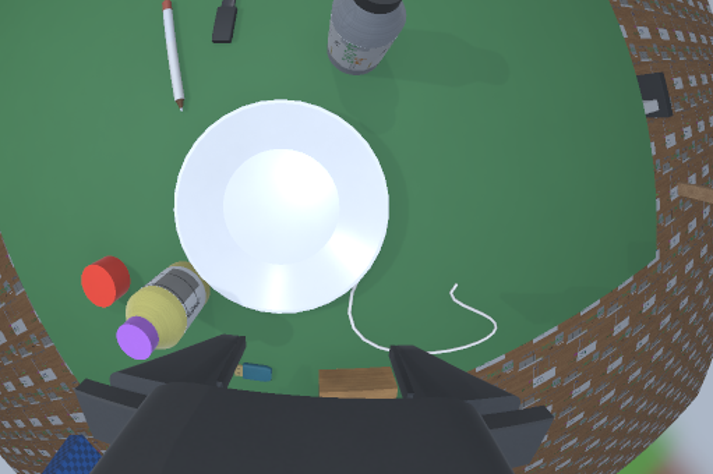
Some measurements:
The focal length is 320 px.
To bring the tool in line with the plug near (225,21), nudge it left.
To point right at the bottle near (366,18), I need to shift 0.026 m right and 0.154 m up.
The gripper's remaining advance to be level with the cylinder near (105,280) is 0.155 m.
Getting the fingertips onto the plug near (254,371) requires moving 0.074 m left, 0.141 m down and 0.191 m forward.
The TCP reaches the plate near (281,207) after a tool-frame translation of 0.037 m left, 0.032 m up and 0.185 m forward.
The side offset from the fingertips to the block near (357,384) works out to 0.035 m right.
